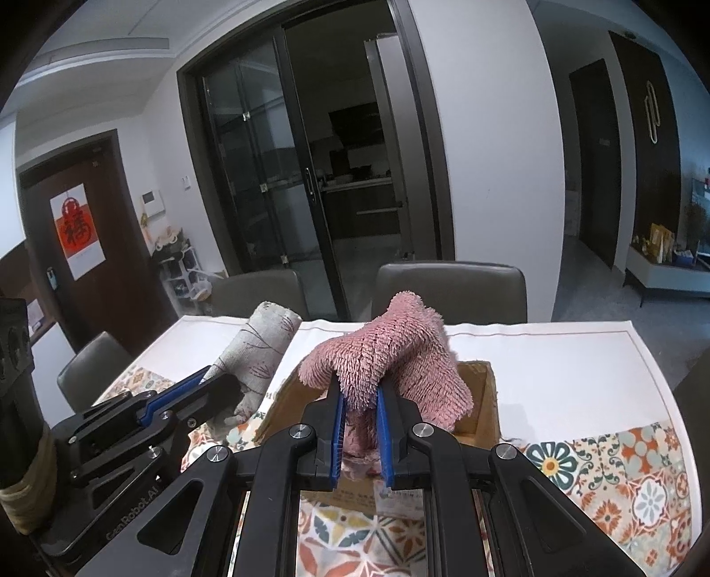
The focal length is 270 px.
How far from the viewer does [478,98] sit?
2.825 feet

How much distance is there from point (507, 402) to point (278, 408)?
348 millimetres

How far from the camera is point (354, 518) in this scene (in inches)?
10.80

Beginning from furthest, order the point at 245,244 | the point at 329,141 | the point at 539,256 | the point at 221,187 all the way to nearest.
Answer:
the point at 329,141
the point at 245,244
the point at 221,187
the point at 539,256

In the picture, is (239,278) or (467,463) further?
(239,278)

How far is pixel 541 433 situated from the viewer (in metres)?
0.309

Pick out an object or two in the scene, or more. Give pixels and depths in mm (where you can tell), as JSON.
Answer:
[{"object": "pink fluffy towel", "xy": [391, 355], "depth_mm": 108}, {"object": "open box", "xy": [483, 399]}]

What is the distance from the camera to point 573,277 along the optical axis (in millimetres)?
1879

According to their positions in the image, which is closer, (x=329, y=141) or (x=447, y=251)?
(x=447, y=251)

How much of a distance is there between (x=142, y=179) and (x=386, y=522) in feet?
8.154

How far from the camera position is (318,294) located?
6.249ft

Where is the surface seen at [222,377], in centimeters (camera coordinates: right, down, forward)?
(-7.5, 3.9, 13.3)

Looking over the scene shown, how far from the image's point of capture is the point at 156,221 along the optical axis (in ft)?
5.565

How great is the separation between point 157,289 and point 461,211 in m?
2.200

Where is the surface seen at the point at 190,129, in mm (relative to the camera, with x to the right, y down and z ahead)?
(-1141, -1193, 1301)

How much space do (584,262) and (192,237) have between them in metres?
3.578

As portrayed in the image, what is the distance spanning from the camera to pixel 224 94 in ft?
4.004

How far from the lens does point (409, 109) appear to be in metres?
1.106
